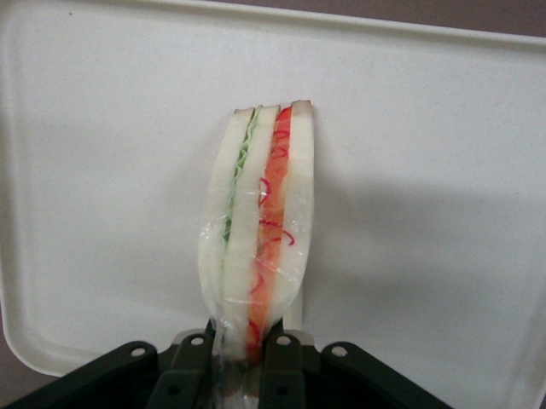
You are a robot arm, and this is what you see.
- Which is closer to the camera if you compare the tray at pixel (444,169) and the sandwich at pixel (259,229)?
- The sandwich is nearer.
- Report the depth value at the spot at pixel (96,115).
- Around 20.9 cm.
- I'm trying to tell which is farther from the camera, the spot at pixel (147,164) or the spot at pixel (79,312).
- The spot at pixel (79,312) is farther.
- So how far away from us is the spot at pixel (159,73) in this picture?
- Its depth is about 19.8 cm.
